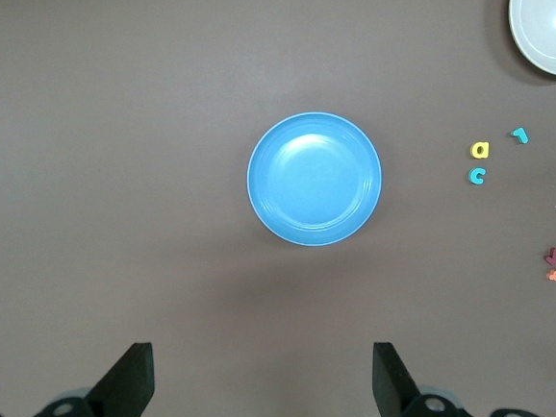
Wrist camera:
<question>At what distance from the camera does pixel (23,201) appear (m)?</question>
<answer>0.578</answer>
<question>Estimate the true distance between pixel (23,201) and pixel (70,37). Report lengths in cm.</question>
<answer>25.5</answer>
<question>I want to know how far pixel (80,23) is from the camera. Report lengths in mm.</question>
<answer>535</answer>
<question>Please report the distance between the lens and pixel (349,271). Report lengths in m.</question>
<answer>0.594</answer>
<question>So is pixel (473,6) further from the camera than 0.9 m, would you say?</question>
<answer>Nope</answer>
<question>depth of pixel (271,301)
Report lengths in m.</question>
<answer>0.602</answer>
